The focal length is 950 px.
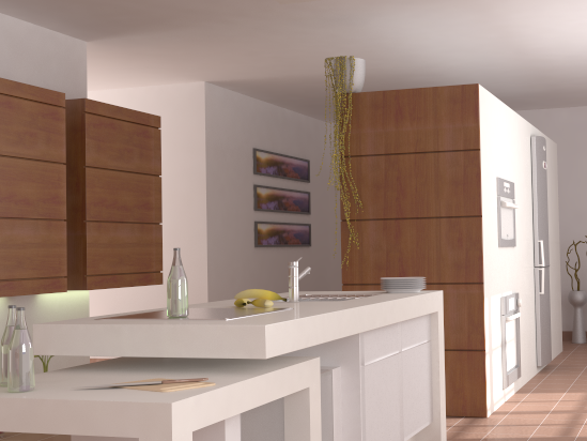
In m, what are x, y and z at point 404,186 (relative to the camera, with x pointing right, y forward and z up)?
(0.68, 5.79, 0.21)

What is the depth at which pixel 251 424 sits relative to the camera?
302 cm

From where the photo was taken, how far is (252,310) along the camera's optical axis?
11.3ft

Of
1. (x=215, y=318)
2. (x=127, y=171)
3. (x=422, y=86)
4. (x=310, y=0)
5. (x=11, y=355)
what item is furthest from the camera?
(x=422, y=86)

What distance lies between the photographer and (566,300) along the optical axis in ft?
32.6

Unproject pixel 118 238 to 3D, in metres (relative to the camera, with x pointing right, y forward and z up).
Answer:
(-1.14, 6.36, -0.12)

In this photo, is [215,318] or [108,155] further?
[108,155]

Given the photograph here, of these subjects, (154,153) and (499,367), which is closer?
(499,367)

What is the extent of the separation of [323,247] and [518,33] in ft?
15.6

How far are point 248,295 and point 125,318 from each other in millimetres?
645

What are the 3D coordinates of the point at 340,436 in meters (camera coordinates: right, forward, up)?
(0.19, 3.76, -0.85)

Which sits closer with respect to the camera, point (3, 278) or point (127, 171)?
point (3, 278)

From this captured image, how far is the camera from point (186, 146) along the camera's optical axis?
8354mm

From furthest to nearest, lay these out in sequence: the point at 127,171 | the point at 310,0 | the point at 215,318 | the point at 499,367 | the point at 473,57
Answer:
the point at 473,57
the point at 127,171
the point at 499,367
the point at 310,0
the point at 215,318

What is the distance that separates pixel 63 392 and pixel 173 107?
5.95m

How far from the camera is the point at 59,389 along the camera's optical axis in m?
2.72

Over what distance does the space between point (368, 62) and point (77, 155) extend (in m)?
2.55

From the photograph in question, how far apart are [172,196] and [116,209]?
2.06 meters

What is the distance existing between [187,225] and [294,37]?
7.68 feet

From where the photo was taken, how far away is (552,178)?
8.62m

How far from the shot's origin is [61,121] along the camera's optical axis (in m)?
5.84

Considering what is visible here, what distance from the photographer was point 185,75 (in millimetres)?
8016

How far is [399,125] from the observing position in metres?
5.81
